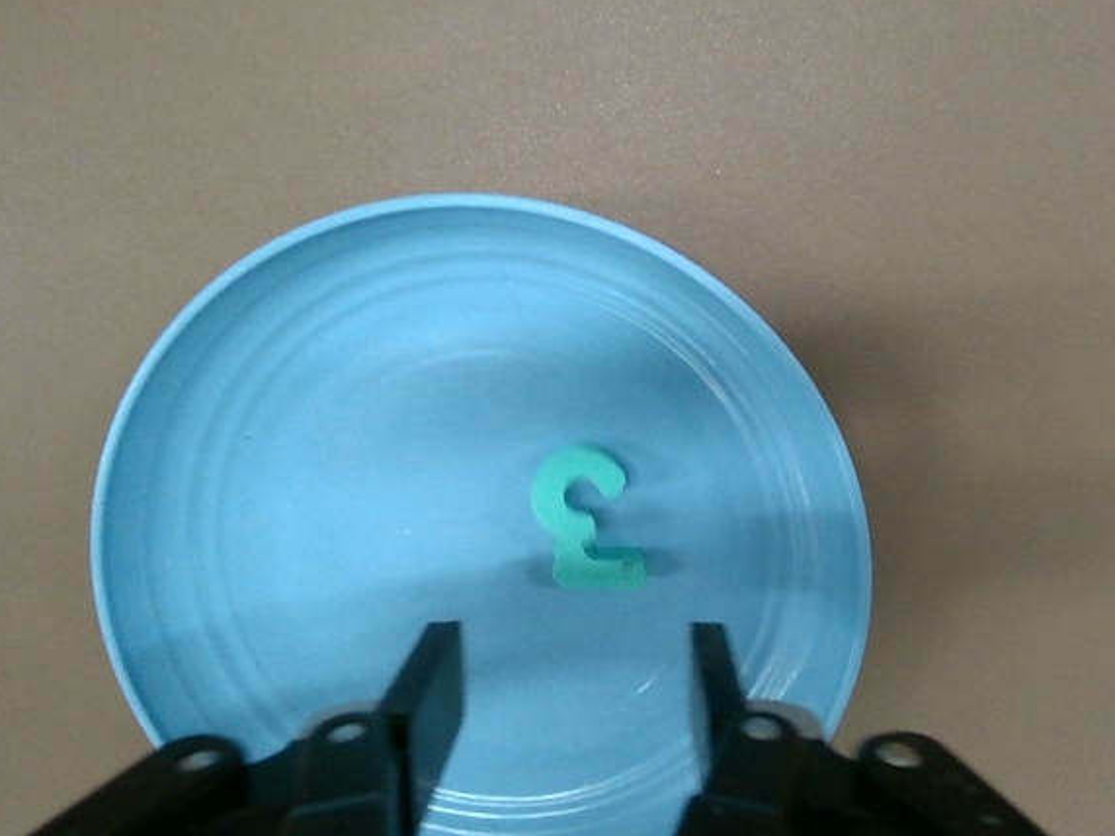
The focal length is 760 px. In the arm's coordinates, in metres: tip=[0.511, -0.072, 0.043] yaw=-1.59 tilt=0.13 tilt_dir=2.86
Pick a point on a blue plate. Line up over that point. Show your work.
Blue plate: at (330, 440)
Spot straight below the gripper: (587, 577)
Error right in the image ≈ -0.071 m
Error up in the image ≈ 0.036 m
Image right, in the arm's axes = (cos(yaw), sin(yaw)) = (cos(-1.59), sin(-1.59)) = (-0.019, -1.000)
Image up, in the arm's axes = (-sin(yaw), cos(yaw)) = (1.000, -0.019)
Move = error right * image right + error up * image up = -0.071 * (-0.019, -1.000) + 0.036 * (1.000, -0.019) = (0.037, 0.070) m
Target = tip + move = (0.511, -0.072) + (0.037, 0.070) = (0.548, -0.002) m
Length of the move = sqrt(0.037^2 + 0.070^2) = 0.079 m
Already lined up (within 0.02 m)? 0.079 >= 0.02, so no
